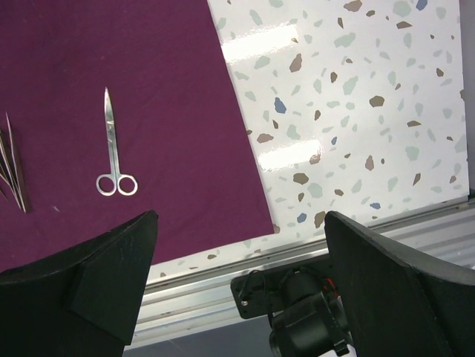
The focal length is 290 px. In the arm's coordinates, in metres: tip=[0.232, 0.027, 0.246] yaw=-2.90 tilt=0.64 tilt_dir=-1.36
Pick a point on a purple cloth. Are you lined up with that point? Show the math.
Purple cloth: at (154, 51)
Going straight down, the gripper lands at: (239, 153)
Offset right in the image ≈ -0.100 m
Offset up in the image ≈ 0.121 m
Image right, in the arm's axes = (cos(yaw), sin(yaw)) = (cos(-2.90), sin(-2.90)) = (-0.971, -0.239)
Image up, in the arm's axes = (-sin(yaw), cos(yaw)) = (0.239, -0.971)
Move = offset right × image right + offset up × image up = -0.100 × (-0.971, -0.239) + 0.121 × (0.239, -0.971) = (0.126, -0.094) m
New position = tip + move = (0.232, 0.027) + (0.126, -0.094) = (0.358, -0.067) m
Length of the move = √(0.126² + (-0.094)²) = 0.157 m
Lined up (within 0.02 m)? 0.157 ≥ 0.02, so no
